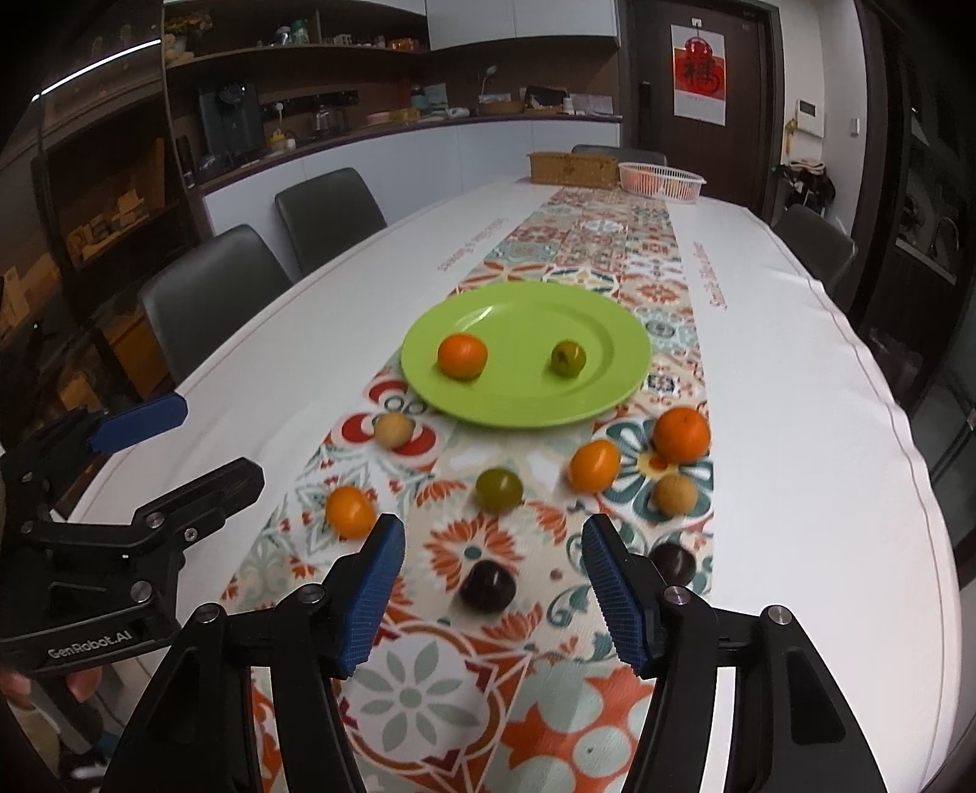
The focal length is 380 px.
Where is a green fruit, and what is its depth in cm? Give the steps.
Position in the image: (499, 488)
Endpoints: (489, 469), (509, 510)
Apparent span = sqrt((509 - 489)^2 + (510 - 469)^2) = 46 px
True span: about 2.7 cm
Depth = focal length * true span / apparent span = 380 * 2.7 / 46 = 22.3 cm
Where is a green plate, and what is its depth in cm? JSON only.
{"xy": [520, 320], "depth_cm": 36.8}
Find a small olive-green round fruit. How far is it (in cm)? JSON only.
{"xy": [676, 494], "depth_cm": 20.1}
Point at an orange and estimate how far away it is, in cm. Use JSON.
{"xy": [682, 436], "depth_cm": 22.2}
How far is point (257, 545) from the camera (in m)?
0.215
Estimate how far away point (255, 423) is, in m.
0.306
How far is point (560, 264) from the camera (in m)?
0.487
